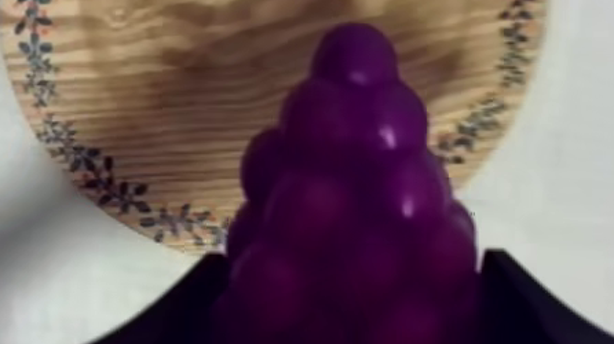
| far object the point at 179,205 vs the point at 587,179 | The point at 587,179 |
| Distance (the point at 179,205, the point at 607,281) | 312 mm |
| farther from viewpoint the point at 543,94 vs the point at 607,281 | The point at 607,281 |
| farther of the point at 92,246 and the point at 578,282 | The point at 578,282 |
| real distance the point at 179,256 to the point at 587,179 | 263 mm |
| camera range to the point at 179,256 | 296 mm |
